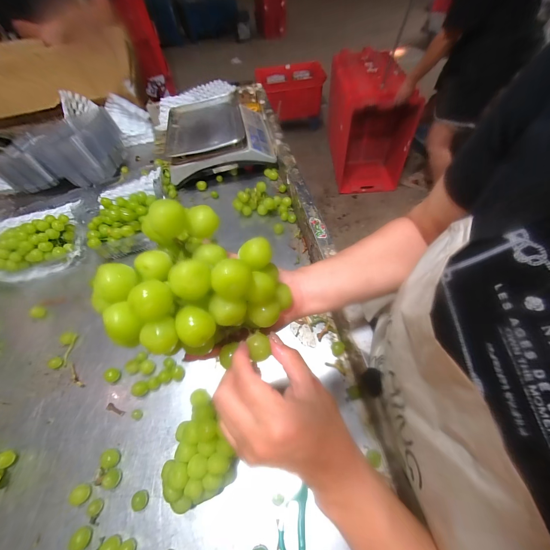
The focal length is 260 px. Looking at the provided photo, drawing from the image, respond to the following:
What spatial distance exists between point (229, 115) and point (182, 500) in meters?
0.963

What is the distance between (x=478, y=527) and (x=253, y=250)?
0.707ft

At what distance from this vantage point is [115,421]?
17.68 inches

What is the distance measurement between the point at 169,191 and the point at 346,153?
161.9 centimetres

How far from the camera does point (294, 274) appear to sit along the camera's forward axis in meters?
0.277

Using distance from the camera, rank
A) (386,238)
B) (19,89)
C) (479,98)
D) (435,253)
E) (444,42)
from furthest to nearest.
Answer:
(479,98)
(444,42)
(19,89)
(386,238)
(435,253)

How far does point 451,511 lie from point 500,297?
5.38 inches

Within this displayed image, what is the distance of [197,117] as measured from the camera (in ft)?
2.725

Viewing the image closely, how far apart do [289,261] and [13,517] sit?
2.065 ft

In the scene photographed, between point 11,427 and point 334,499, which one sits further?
point 11,427

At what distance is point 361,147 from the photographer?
1967mm

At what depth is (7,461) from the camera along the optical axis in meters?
0.418

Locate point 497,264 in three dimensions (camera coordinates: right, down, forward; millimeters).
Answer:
(144, -7, 166)

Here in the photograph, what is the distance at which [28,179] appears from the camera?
80.6 centimetres

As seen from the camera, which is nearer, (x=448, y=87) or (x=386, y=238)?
(x=386, y=238)

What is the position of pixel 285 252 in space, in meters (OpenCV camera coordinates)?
(0.026, -0.057, 0.640)

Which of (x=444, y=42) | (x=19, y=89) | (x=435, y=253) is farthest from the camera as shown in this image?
(x=444, y=42)

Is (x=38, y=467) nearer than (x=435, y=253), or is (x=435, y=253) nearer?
(x=435, y=253)

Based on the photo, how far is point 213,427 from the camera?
0.355 metres

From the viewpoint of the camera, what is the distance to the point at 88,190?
80.3 centimetres

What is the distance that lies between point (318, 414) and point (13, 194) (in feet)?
3.882

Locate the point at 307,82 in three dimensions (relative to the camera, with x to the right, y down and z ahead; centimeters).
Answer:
(27.2, -161.6, 214.8)

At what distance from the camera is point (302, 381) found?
8.07 inches
